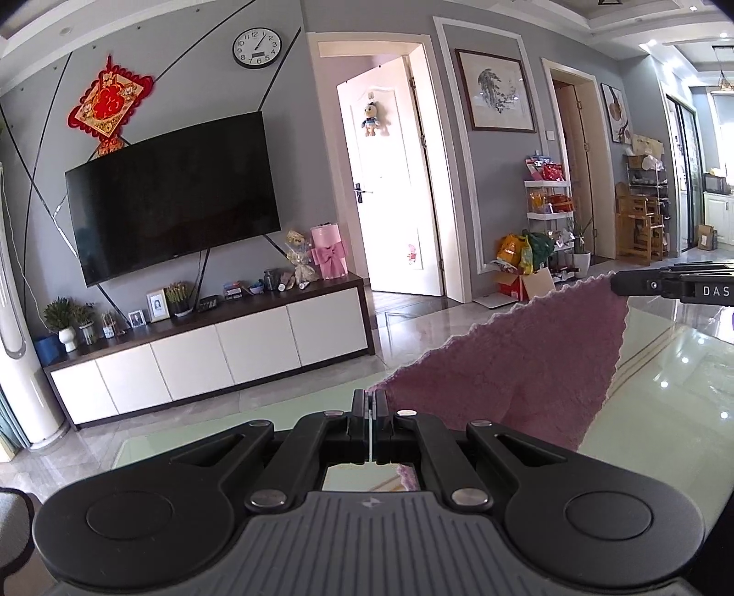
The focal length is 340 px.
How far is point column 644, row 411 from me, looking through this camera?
Point column 644, row 411 sits 42.8 cm from the camera.
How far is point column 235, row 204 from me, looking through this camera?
Point column 235, row 204 sits 169.6 cm from the camera.
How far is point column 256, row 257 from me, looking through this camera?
Point column 256, row 257 sits 192.1 cm from the camera.
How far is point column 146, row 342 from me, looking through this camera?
Point column 146, row 342 sits 151.2 cm from the camera.
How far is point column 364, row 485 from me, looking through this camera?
Point column 364, row 485 sits 44.4 cm from the camera.
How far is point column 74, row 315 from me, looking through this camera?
Point column 74, row 315 sits 150.0 cm from the camera.
